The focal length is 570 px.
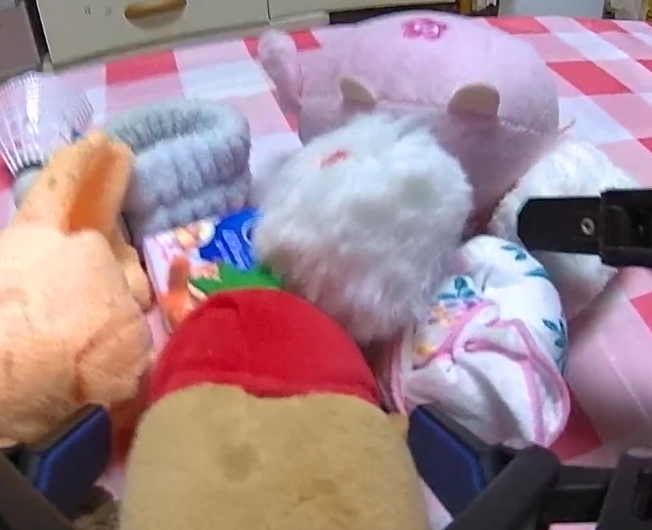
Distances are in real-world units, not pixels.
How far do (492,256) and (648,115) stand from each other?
10.67 inches

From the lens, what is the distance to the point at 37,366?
0.403 feet

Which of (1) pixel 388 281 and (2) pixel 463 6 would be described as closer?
(1) pixel 388 281

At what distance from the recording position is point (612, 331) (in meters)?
0.204

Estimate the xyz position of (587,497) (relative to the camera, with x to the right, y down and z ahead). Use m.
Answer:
(0.044, 0.038, 0.082)

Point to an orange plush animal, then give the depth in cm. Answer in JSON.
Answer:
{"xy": [37, 326], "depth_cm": 12.6}

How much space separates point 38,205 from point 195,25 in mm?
1137

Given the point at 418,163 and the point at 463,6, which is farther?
the point at 463,6

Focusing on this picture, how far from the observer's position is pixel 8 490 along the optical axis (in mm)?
71

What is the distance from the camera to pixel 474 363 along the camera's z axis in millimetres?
137

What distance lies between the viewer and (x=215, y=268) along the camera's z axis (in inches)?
7.25

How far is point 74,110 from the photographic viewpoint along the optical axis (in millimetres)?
267

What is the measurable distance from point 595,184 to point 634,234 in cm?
5.6

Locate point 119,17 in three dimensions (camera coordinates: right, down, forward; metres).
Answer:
(-0.430, -0.538, 1.083)

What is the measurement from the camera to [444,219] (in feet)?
0.494

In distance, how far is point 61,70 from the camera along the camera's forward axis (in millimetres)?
1105

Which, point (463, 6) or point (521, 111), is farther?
point (463, 6)

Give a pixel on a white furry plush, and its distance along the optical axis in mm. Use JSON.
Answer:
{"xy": [365, 227], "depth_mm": 139}

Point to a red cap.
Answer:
(265, 350)

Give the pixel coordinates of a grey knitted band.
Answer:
[189, 158]

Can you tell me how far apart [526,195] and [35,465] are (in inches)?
6.55
